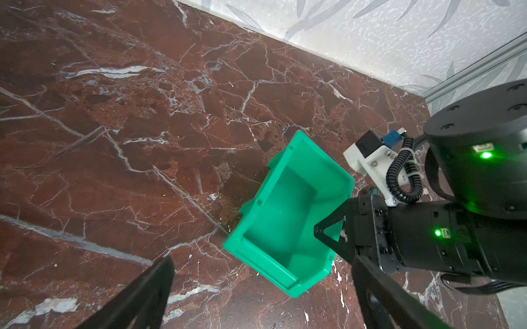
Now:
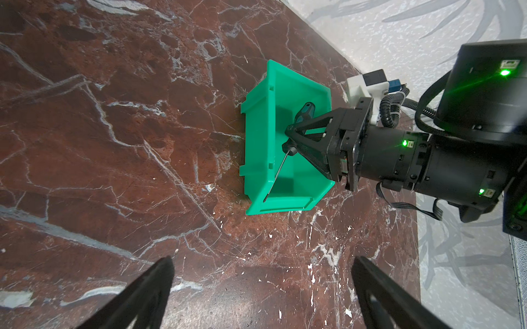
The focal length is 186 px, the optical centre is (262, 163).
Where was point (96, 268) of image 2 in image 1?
[124, 276]
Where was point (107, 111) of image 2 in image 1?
[123, 148]
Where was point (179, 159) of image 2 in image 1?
[183, 176]
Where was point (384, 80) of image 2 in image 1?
moved
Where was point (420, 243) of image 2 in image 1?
hidden
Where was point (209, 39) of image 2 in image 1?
[197, 77]
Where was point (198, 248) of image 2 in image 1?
[210, 252]
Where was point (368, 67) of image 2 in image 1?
[356, 61]
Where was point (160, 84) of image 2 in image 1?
[162, 119]
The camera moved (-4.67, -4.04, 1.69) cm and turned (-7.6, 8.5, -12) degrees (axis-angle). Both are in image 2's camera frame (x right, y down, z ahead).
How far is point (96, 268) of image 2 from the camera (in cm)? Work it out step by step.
In image 1: (124, 276)
Lens distortion: small, but non-square pixels can throw off triangulation
Depth by eye ~ 18.0 cm
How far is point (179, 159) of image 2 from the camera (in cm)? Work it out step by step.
In image 1: (183, 176)
Lens distortion: small
Corrected for the turn = (183, 176) rotated by (7.6, -8.5, 12) degrees = (149, 130)
Disparity in x = 149 - 179 = -30 px
Pixels from centre = 149 - 262 = -113 px
Depth = (focal length * move right - pixels from centre * move ahead) / disparity = (186 * (-4.67) - (-113) * 1.69) / (-30) = (-868.62 - (-190.97)) / (-30) = -677.65 / (-30) = 22.6 cm
